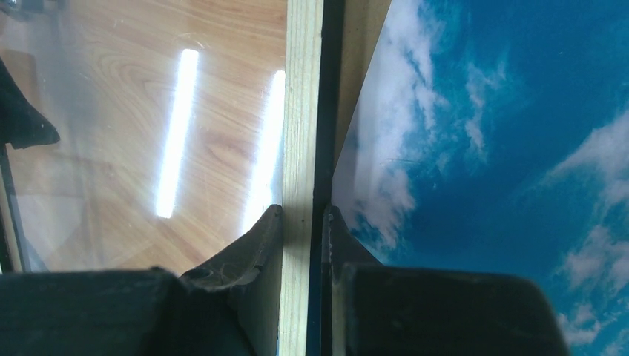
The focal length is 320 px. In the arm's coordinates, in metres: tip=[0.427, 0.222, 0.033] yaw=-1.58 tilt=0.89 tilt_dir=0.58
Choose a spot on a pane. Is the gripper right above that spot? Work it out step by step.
Pane: pixel (149, 77)
Spot straight below the gripper: (315, 207)
Error right in the picture ≈ -0.149 m
Error up in the picture ≈ 0.077 m
Picture right, in the arm's axes = (cos(yaw), sin(yaw)) = (cos(-1.58), sin(-1.58)) = (-0.009, -1.000)
Picture up, in the arm's axes = (-sin(yaw), cos(yaw)) = (1.000, -0.009)
Move = error right × picture right + error up × picture up = -0.149 × (-0.009, -1.000) + 0.077 × (1.000, -0.009) = (0.078, 0.148) m
New position = tip + move = (0.427, 0.222) + (0.078, 0.148) = (0.505, 0.370) m
Length of the move = √(0.078² + 0.148²) = 0.167 m
Lined up (within 0.02 m)? 0.167 ≥ 0.02, so no
